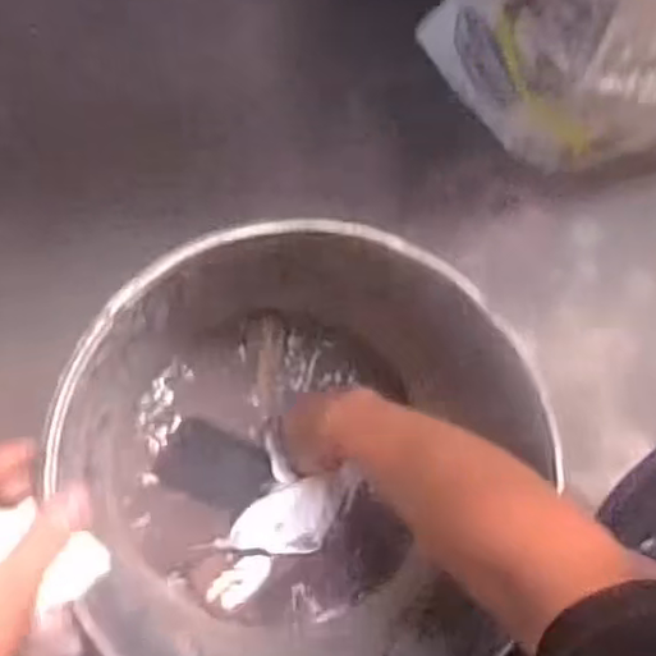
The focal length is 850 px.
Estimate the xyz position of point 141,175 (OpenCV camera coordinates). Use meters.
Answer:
(-0.200, -0.163, 0.917)

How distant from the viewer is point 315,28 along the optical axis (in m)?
0.914

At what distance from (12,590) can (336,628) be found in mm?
343

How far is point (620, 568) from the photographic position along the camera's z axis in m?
0.411

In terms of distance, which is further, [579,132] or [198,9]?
[198,9]

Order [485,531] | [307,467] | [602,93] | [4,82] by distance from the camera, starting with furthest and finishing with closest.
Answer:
[4,82] → [307,467] → [602,93] → [485,531]

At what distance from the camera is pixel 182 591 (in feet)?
2.284

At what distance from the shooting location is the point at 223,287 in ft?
2.317

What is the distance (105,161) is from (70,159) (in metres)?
0.035

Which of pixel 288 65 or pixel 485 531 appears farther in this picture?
pixel 288 65

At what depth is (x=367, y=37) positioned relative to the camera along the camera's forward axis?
2.988 feet

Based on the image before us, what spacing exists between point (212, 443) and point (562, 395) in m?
0.381

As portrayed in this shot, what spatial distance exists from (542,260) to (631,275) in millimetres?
106

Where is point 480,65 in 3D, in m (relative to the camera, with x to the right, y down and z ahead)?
(0.118, -0.203, 0.664)

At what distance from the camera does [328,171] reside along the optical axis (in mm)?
935

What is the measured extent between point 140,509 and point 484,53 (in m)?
0.443

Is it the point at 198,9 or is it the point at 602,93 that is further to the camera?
the point at 198,9

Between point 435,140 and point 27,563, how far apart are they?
0.641 metres

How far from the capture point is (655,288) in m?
0.903

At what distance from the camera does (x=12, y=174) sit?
876 millimetres

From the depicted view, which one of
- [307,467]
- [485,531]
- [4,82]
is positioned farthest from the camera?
[4,82]

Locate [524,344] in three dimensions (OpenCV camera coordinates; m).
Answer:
(0.207, 0.018, 0.894)

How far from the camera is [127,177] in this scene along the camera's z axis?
91.4 cm
